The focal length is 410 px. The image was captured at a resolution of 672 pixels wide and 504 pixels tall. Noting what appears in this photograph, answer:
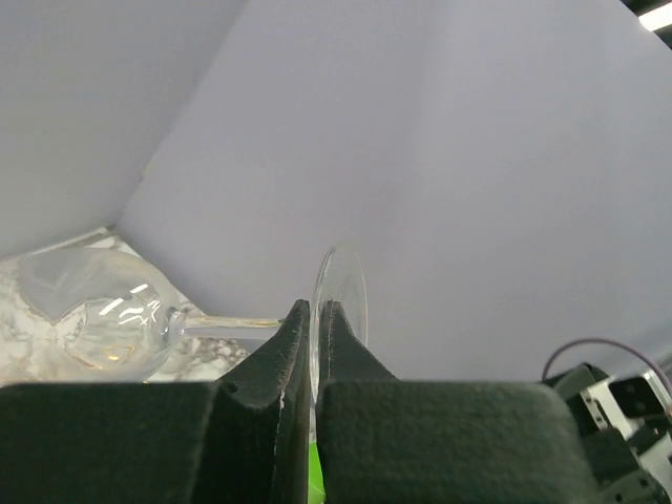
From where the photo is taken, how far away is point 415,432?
0.031m

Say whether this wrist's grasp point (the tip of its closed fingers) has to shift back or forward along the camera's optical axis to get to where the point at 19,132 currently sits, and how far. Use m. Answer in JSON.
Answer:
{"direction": "forward", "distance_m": 0.393}

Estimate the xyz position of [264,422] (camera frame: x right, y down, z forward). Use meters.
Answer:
(-0.009, 0.020, 0.049)

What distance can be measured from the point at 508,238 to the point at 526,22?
358mm

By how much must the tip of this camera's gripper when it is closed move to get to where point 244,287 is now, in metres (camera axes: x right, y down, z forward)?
(-0.211, 0.050, 0.792)

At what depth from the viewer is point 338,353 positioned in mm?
94

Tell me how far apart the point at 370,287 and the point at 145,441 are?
837mm

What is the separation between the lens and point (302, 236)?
34.04 inches

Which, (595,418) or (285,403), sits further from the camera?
(595,418)

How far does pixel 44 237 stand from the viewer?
30.58 inches

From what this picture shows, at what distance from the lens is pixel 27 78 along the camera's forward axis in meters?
0.490

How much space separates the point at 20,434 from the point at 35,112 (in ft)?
2.177

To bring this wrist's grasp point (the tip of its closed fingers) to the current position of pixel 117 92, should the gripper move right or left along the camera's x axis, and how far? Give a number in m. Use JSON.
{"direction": "left", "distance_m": 0.344}

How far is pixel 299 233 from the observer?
0.864 metres

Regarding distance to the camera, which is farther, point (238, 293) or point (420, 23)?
point (238, 293)

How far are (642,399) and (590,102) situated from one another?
1.566 ft

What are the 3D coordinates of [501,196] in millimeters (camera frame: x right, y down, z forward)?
(292, -109, 739)

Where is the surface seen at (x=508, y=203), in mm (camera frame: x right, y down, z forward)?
(305, -97, 739)

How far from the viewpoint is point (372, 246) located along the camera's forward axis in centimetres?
83.2

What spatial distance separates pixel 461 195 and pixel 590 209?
8.64 inches

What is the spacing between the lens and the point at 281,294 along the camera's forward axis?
0.922m

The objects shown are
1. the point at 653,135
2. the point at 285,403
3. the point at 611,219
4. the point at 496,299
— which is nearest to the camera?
the point at 285,403

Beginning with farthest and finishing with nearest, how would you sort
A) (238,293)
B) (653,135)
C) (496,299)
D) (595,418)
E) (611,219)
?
1. (238,293)
2. (496,299)
3. (611,219)
4. (653,135)
5. (595,418)

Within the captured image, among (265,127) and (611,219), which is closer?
(611,219)

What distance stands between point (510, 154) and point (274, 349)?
0.719m

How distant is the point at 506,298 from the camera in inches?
31.46

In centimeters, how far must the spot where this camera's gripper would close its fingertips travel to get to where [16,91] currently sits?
55.9
